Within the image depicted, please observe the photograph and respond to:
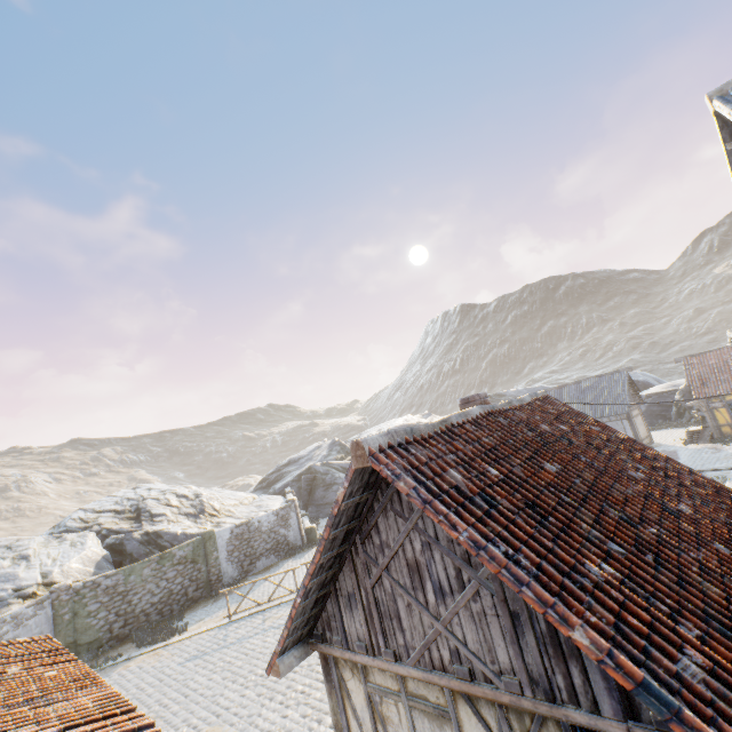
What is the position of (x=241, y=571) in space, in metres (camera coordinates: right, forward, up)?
(-7.10, 20.94, -11.74)

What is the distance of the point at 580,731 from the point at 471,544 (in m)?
2.36

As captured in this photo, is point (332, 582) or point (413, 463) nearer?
point (413, 463)

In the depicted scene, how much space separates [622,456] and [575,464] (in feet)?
7.02

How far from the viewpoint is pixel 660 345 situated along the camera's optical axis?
243ft

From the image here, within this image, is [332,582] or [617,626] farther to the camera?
[332,582]

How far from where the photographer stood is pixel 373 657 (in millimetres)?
5094

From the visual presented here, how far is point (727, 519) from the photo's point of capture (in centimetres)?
611

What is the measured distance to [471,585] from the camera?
4.14 metres

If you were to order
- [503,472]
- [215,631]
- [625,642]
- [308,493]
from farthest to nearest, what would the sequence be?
1. [308,493]
2. [215,631]
3. [503,472]
4. [625,642]

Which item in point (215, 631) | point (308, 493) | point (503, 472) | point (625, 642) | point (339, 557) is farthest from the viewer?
point (308, 493)

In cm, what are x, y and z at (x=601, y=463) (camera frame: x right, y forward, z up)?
(416, 648, -173)

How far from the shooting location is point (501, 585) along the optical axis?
3926 millimetres

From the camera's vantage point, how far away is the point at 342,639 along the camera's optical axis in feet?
18.0

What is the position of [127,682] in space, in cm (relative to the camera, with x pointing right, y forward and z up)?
(-823, 1262, -1091)

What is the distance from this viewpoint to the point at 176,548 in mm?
18953

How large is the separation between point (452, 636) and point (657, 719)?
1.90 meters

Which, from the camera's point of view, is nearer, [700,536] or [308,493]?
[700,536]

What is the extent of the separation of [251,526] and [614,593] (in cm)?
2223

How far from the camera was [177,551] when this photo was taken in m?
18.9

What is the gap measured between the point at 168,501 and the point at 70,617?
13164mm

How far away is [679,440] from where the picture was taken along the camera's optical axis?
2700cm

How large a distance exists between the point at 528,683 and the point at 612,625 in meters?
1.33
